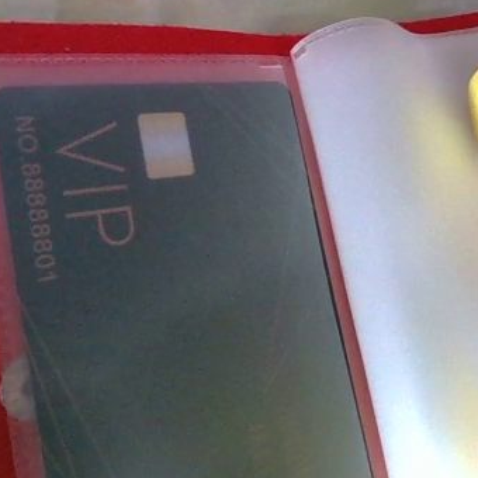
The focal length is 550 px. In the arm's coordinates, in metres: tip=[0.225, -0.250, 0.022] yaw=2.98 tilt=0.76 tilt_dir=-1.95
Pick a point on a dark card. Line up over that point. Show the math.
Dark card: at (193, 387)
Where the gripper would land: (238, 359)
Offset right in the picture ≈ -0.009 m
Offset up in the picture ≈ -0.003 m
Picture right, in the arm's axes = (cos(yaw), sin(yaw)) = (cos(2.98), sin(2.98)) = (-0.987, 0.161)
Picture up, in the arm's axes = (-sin(yaw), cos(yaw)) = (-0.161, -0.987)
Move = offset right · picture right + offset up · picture up = -0.009 · (-0.987, 0.161) + (-0.003) · (-0.161, -0.987) = (0.009, 0.002) m
New position = tip + move = (0.225, -0.250) + (0.009, 0.002) = (0.234, -0.248) m
Length of the move = √(0.009² + 0.002²) = 0.009 m
Already lined up (within 0.02 m)? 0.009 < 0.02, so yes
